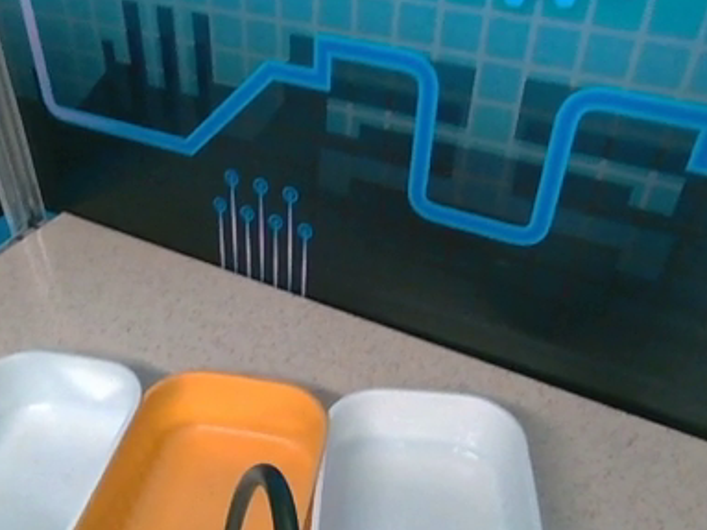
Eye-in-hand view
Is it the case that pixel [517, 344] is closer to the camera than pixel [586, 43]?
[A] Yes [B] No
B
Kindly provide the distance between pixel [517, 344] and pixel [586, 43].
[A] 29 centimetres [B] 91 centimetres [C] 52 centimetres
A
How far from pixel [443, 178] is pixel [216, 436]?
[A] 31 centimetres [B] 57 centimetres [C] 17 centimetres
A
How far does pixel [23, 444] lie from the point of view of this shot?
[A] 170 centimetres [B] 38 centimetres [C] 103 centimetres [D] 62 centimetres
D
